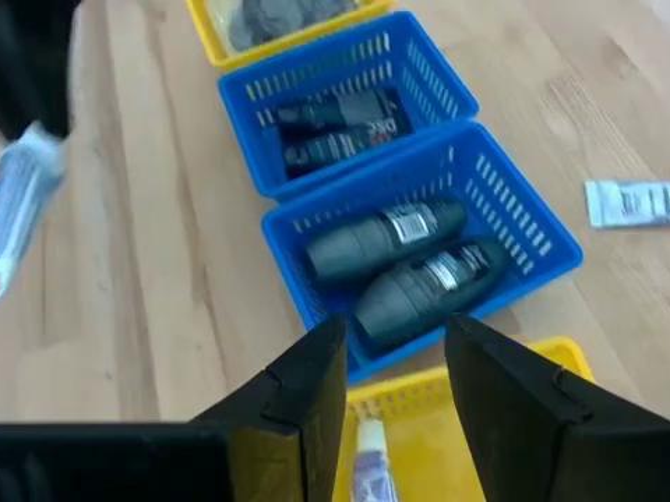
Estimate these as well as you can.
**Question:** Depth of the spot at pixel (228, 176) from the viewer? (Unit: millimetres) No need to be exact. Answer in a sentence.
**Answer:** The depth of the spot at pixel (228, 176) is 361 millimetres.

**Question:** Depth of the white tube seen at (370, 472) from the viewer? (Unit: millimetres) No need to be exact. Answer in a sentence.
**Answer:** The depth of the white tube seen at (370, 472) is 233 millimetres.

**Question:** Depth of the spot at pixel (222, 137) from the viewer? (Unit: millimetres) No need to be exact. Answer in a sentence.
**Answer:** The depth of the spot at pixel (222, 137) is 379 millimetres.

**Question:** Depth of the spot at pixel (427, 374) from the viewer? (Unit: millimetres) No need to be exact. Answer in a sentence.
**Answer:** The depth of the spot at pixel (427, 374) is 226 millimetres.

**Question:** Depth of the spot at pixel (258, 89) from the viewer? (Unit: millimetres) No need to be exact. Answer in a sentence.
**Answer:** The depth of the spot at pixel (258, 89) is 340 millimetres.

